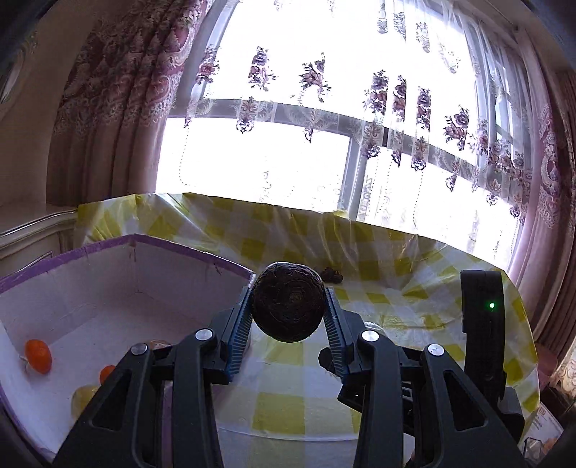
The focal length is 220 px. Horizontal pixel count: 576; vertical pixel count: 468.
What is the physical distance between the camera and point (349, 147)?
0.730 meters

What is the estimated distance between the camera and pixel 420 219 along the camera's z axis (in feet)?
2.252

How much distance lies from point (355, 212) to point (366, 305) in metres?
0.370

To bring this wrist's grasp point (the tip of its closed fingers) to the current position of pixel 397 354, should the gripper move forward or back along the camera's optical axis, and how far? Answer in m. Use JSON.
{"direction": "back", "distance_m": 0.069}

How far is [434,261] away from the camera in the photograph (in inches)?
22.11

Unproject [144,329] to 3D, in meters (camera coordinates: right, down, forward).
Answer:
(-0.219, 0.137, 0.264)

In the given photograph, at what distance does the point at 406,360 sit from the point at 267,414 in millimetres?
208

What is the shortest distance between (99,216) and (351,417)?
0.463 m

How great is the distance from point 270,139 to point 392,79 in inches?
19.89

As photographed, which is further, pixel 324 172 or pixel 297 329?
pixel 324 172

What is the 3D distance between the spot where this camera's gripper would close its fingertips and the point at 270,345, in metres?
0.221

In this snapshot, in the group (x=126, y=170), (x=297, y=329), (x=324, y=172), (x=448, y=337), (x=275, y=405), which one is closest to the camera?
(x=297, y=329)

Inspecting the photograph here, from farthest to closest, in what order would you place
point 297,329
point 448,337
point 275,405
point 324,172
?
point 324,172 > point 448,337 > point 275,405 > point 297,329

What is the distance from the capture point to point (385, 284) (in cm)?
58.2

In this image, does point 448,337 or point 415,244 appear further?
point 415,244

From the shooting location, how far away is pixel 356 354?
0.224 ft

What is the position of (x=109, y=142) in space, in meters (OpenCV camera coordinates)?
(-0.474, -0.254, 0.400)

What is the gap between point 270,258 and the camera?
59.8 centimetres

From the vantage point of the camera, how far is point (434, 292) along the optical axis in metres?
0.476

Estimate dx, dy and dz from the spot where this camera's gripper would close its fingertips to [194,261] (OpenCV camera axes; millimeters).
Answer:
(-143, -1, 183)

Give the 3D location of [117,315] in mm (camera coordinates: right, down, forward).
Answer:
(-280, 126, 266)

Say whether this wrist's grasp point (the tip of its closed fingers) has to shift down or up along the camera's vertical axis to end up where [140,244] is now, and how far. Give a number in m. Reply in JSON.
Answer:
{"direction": "up", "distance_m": 0.026}

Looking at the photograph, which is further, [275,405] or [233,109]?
[233,109]

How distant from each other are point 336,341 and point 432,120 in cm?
86.7

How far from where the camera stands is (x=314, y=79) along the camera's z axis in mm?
570

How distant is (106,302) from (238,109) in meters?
0.644

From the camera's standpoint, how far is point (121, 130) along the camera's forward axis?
0.406m
